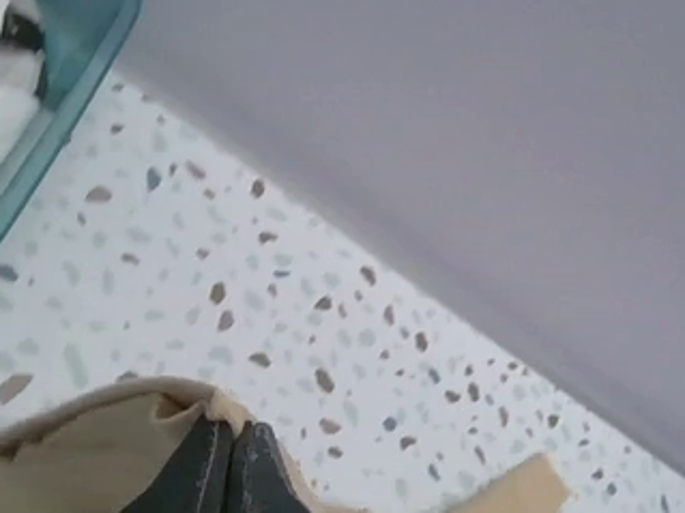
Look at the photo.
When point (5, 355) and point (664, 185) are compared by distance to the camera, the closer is point (5, 355).
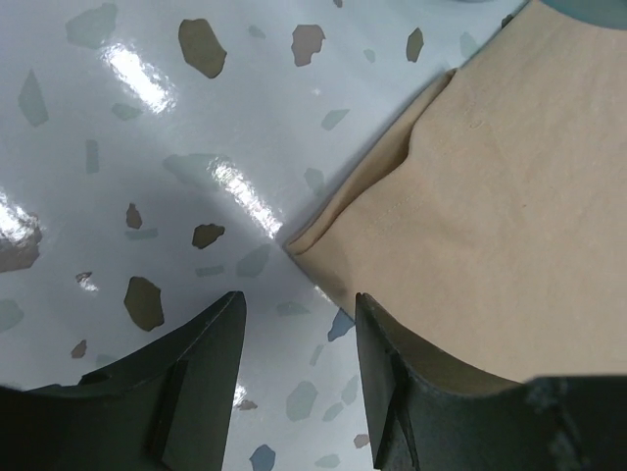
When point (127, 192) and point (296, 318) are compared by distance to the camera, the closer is point (127, 192).
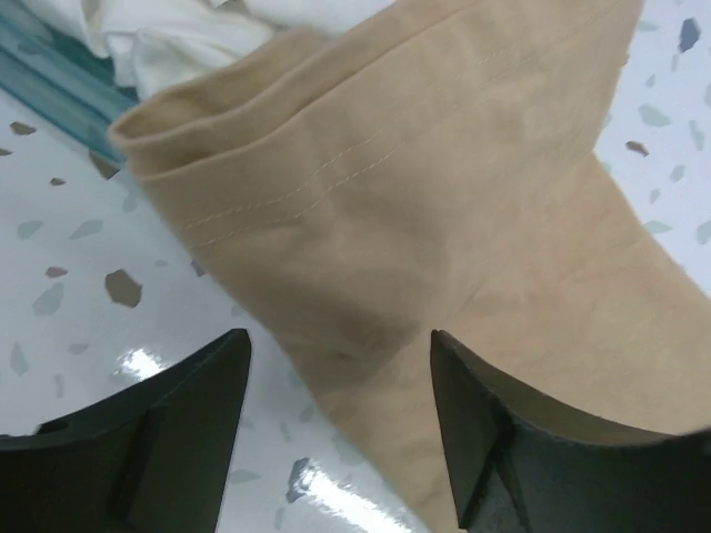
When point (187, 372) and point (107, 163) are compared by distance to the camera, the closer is point (187, 372).
